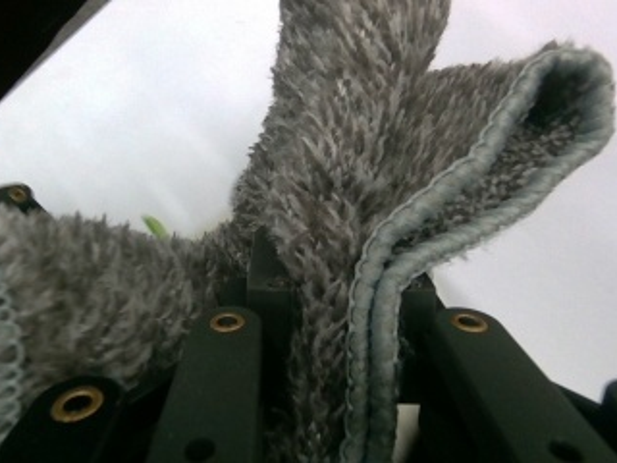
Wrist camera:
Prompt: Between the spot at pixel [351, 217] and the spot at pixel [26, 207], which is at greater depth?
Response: the spot at pixel [26, 207]

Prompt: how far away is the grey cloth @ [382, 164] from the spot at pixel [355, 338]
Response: 3.8 centimetres

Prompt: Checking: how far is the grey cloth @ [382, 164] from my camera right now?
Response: 9.3 centimetres

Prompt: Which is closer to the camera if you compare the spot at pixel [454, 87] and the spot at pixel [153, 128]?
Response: the spot at pixel [454, 87]

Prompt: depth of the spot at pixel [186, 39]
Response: 26.5 centimetres

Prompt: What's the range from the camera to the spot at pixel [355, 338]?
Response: 7.8 centimetres

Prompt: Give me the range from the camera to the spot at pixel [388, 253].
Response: 8.1 centimetres

